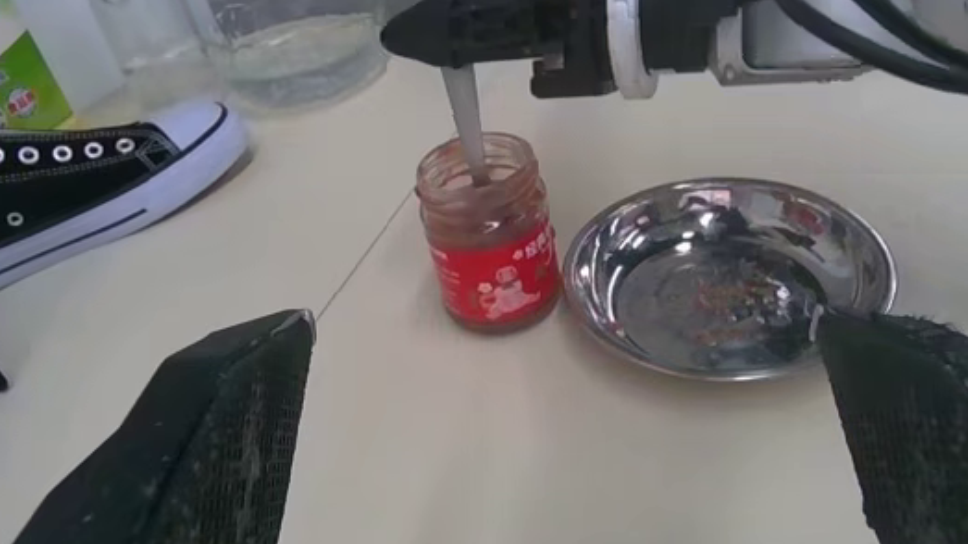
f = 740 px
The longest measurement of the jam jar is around 3.2 inches.
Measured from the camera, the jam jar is 12.9 inches away.
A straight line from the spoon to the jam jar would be 1.9 inches long.
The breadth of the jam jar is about 2.2 inches.
